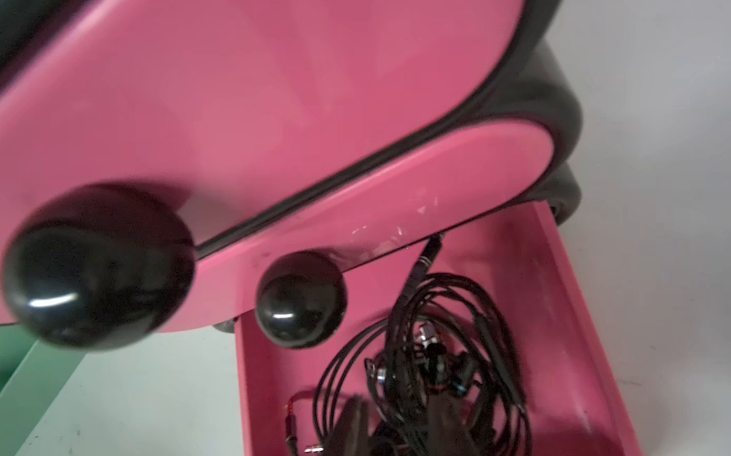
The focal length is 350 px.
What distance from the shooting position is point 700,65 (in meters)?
0.15

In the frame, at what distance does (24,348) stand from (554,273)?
0.44 m

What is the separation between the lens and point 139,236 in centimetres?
7.1

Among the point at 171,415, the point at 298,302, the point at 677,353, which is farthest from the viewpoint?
the point at 171,415

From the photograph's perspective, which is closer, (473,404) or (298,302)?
(298,302)

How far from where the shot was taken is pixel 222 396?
0.26m

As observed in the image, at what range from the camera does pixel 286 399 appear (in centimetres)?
20.7

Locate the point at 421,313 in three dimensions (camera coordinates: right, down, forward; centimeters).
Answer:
(2.9, 4.0, 17.7)

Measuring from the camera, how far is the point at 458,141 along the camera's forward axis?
0.263 ft

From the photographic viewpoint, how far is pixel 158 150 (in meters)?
0.06

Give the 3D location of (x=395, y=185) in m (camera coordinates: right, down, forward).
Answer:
(0.008, -0.011, 0.093)

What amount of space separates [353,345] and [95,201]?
149 millimetres

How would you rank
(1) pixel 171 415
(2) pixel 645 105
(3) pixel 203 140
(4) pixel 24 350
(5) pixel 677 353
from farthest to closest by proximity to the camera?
1. (4) pixel 24 350
2. (1) pixel 171 415
3. (2) pixel 645 105
4. (5) pixel 677 353
5. (3) pixel 203 140

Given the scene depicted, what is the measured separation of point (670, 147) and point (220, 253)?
196 mm

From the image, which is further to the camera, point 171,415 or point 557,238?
point 171,415

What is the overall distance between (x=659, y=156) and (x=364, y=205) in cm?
15.1

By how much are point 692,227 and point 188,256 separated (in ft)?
0.63

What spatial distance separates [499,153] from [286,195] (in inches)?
2.15

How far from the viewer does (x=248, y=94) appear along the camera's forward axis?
0.06m

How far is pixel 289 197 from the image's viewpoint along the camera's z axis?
0.09m

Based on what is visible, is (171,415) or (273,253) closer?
(273,253)

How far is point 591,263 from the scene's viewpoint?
160mm

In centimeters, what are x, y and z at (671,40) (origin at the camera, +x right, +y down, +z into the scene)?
(15.4, -8.8, 16.4)
